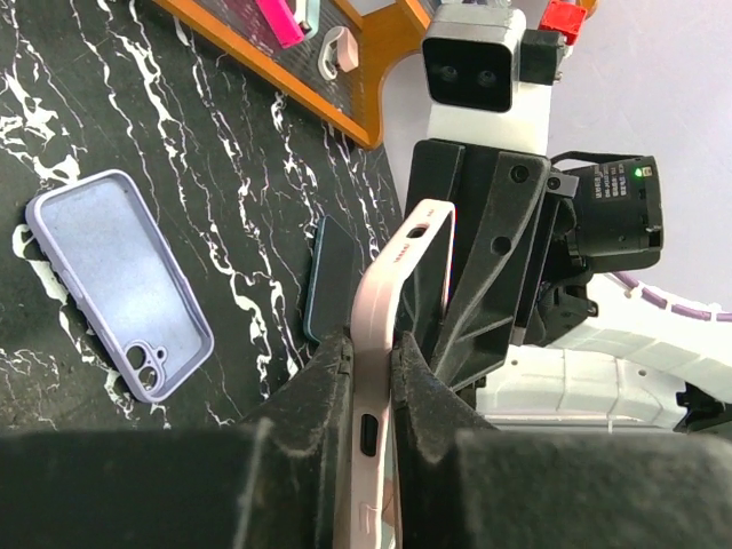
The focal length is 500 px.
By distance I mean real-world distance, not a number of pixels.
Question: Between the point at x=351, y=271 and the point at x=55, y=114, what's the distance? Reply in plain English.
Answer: I'd say 35.3 centimetres.

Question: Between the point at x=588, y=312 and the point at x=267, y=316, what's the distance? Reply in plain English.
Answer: I'd say 27.6 centimetres.

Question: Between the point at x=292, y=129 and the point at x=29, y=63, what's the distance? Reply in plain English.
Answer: I'd say 26.6 centimetres.

